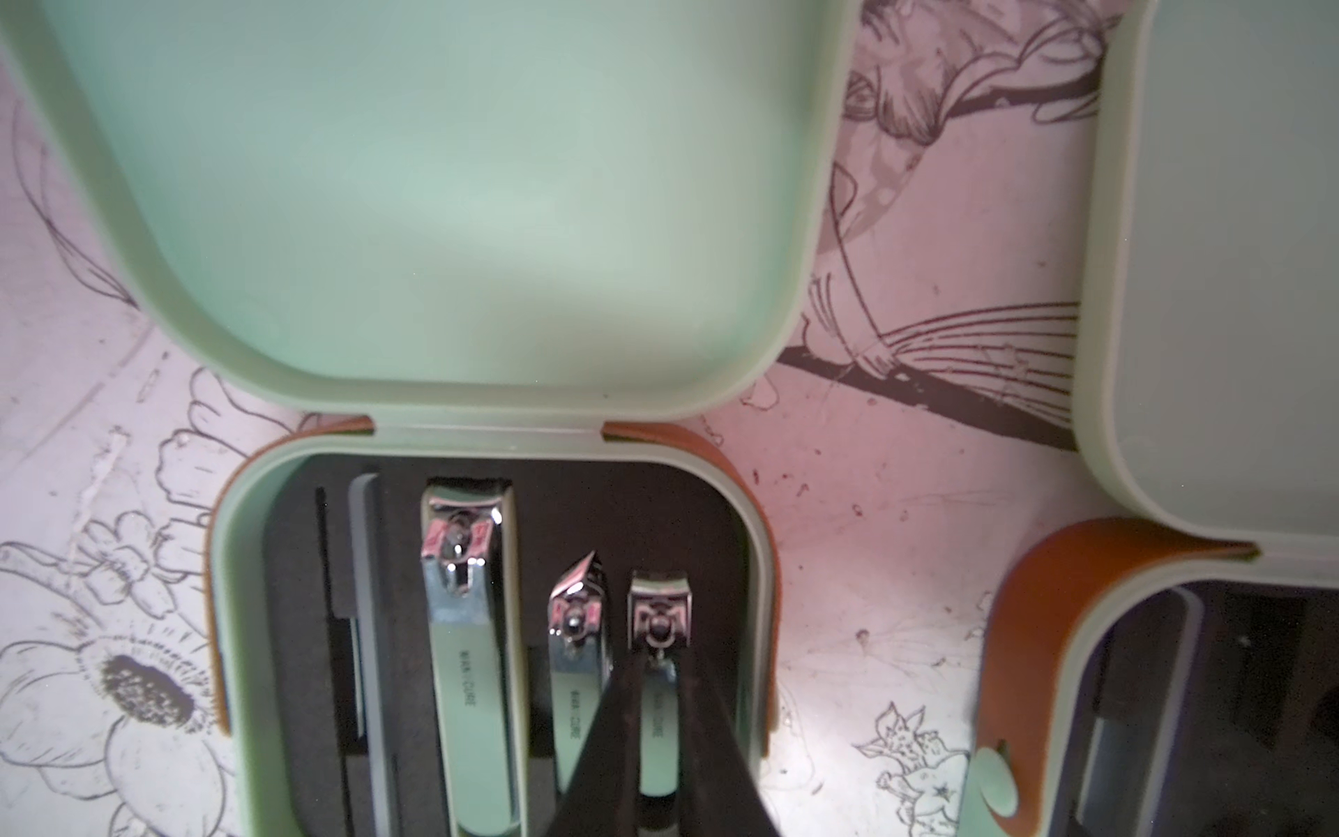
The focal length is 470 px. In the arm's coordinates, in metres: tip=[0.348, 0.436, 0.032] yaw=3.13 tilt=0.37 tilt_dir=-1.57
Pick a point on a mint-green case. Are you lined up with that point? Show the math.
Mint-green case: pixel (467, 222)
Spot straight below the gripper: (662, 676)
Gap right in the image ~ -0.030 m
Gap up in the image ~ 0.079 m
Image right, in the arm's axes = (cos(yaw), sin(yaw)) = (cos(3.13), sin(3.13)) = (-1.000, 0.012)
Image up, in the arm's axes = (-sin(yaw), cos(yaw)) = (-0.012, -1.000)
Move = gap right * image right + gap up * image up = -0.030 * (-1.000, 0.012) + 0.079 * (-0.012, -1.000) = (0.029, -0.079) m
New position = tip + move = (0.348, 0.436) + (0.029, -0.079) = (0.377, 0.357) m
Length of the move = sqrt(0.029**2 + (-0.079)**2) = 0.084 m
Lined up (within 0.02 m)? 0.084 >= 0.02, so no
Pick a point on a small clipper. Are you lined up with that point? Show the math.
Small clipper: pixel (462, 513)
Spot straight below the gripper: (662, 676)
Gap right in the image ~ -0.038 m
Gap up in the image ~ 0.032 m
Image right, in the arm's axes = (cos(yaw), sin(yaw)) = (cos(3.13), sin(3.13)) = (-1.000, 0.012)
Image up, in the arm's axes = (-sin(yaw), cos(yaw)) = (-0.012, -1.000)
Move = gap right * image right + gap up * image up = -0.038 * (-1.000, 0.012) + 0.032 * (-0.012, -1.000) = (0.038, -0.032) m
New position = tip + move = (0.348, 0.436) + (0.038, -0.032) = (0.386, 0.404) m
Length of the move = sqrt(0.038**2 + (-0.032)**2) = 0.050 m
Lined up (within 0.02 m)? 0.050 >= 0.02, so no
